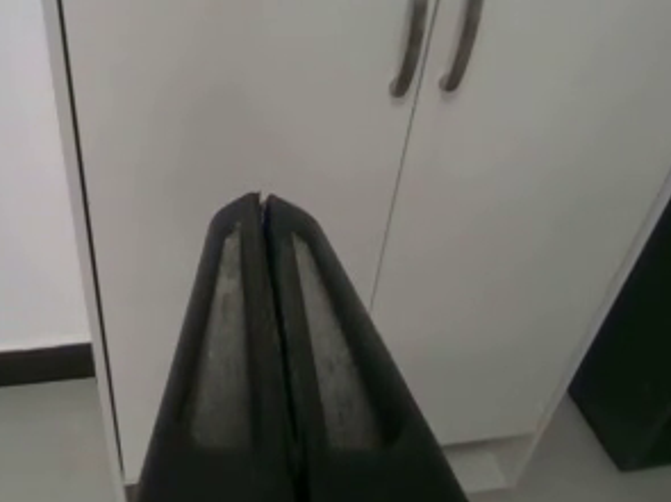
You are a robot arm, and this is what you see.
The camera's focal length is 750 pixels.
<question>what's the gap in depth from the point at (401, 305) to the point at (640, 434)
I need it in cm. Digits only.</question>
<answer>34.1</answer>
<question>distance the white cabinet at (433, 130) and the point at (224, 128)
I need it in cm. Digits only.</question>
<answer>18.3</answer>
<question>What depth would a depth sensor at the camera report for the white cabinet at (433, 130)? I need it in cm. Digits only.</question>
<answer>65.3</answer>
